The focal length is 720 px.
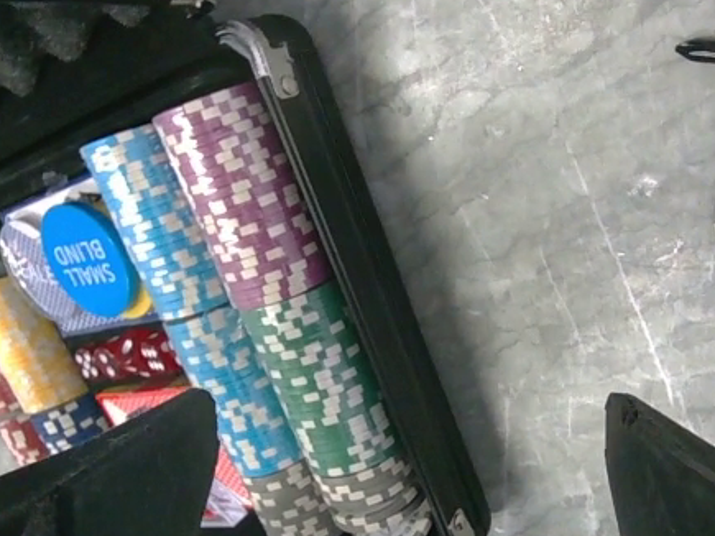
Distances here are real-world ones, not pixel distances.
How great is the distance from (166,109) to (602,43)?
13.5 cm

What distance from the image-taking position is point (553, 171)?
0.213 meters

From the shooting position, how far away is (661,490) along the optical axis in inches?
4.00

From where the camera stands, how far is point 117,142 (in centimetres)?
25.3

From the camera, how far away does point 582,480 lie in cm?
25.0

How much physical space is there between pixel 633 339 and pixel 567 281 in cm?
2.8

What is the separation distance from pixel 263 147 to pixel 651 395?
0.147m

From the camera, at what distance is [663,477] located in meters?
0.101

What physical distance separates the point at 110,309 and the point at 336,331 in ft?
0.380

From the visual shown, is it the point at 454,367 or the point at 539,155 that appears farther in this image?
the point at 454,367

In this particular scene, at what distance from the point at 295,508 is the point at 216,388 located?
0.190ft

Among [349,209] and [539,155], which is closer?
[539,155]

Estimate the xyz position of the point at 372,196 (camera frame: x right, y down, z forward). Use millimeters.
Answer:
(6, -25, 257)

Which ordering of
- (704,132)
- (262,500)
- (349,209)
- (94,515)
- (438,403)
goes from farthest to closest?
(262,500)
(438,403)
(349,209)
(704,132)
(94,515)

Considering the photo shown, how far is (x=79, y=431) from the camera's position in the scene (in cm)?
37.3

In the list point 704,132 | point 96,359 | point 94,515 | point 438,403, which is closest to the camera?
point 94,515

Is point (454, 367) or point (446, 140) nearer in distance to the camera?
point (446, 140)

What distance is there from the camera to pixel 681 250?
0.199m

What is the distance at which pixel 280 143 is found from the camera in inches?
9.20

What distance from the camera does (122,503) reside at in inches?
4.16

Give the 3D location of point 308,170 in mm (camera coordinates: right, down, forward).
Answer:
(-15, -30, 225)

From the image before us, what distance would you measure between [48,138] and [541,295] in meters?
0.198

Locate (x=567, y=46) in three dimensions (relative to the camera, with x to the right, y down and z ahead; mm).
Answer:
(59, -62, 197)
